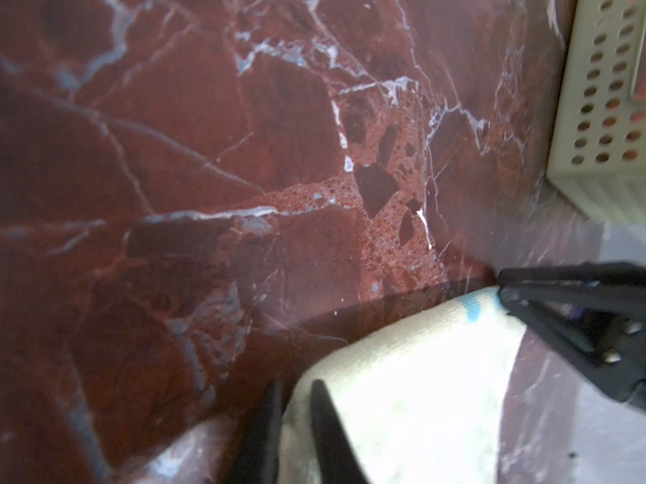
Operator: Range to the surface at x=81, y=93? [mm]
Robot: ~60 mm
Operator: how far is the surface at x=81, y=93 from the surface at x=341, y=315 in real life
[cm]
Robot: ~11.6 cm
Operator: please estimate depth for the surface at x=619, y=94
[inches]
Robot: ~10.2 in
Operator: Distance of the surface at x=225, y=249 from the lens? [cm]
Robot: ~8.8 cm
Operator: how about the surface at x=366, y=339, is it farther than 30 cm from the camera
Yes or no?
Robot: no
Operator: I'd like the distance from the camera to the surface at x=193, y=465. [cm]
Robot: ~8.9 cm
